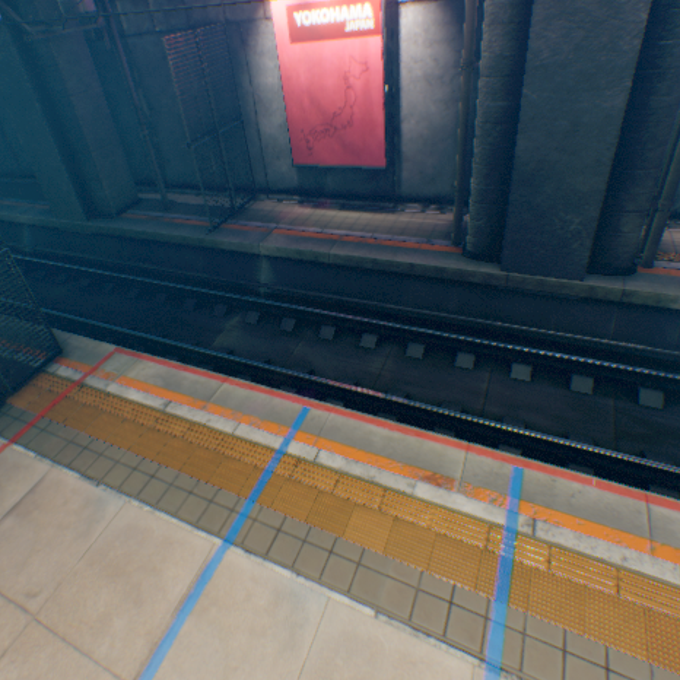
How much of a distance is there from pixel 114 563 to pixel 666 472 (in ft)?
25.1

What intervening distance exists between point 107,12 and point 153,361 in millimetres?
9313

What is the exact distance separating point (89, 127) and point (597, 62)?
12.7 m

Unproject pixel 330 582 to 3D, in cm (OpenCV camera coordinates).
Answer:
(-14, 266, 552)

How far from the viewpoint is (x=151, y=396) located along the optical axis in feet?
25.9

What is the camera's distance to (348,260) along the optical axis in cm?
1120

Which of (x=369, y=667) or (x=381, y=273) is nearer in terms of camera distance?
(x=369, y=667)

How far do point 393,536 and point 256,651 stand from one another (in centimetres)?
190

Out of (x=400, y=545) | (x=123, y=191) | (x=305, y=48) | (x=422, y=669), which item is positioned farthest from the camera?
(x=123, y=191)

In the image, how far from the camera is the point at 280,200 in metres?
13.9

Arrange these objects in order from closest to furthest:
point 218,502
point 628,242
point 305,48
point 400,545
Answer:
1. point 400,545
2. point 218,502
3. point 628,242
4. point 305,48

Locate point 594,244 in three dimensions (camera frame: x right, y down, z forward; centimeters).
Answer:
(484, -190, 936)

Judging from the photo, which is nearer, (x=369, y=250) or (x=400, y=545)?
(x=400, y=545)

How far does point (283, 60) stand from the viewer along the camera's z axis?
10.7m

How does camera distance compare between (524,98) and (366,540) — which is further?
(524,98)

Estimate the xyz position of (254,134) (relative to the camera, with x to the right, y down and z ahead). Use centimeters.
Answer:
(-253, -605, 1298)

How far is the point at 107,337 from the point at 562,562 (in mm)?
10349

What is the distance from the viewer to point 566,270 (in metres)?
9.50

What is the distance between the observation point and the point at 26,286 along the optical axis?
786 cm

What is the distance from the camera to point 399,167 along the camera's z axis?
12.1m

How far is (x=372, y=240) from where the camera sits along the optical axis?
11.5 metres

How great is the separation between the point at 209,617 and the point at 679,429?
766cm

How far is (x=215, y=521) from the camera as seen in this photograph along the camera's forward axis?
20.1 ft
